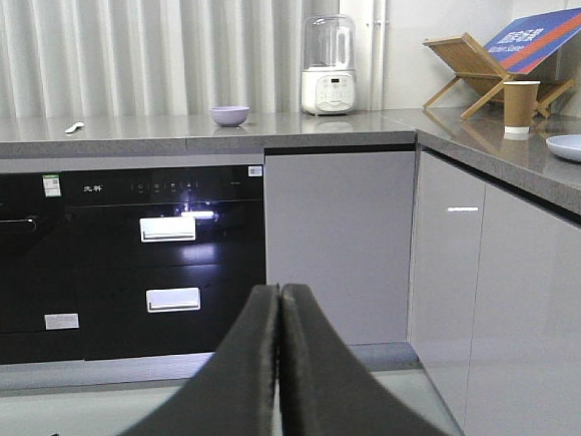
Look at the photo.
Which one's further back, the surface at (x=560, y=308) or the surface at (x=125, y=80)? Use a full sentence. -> Checking the surface at (x=560, y=308) against the surface at (x=125, y=80), the farther from the camera turns out to be the surface at (x=125, y=80).
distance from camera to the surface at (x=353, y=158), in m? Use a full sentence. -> The photo places the surface at (x=353, y=158) at a depth of 1.47m.
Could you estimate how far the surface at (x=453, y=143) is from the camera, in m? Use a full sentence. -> From the lens, the surface at (x=453, y=143) is about 1.22m away.
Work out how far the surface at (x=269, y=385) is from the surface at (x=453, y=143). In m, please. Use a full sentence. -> As the crow flies, the surface at (x=269, y=385) to the surface at (x=453, y=143) is 1.23m.
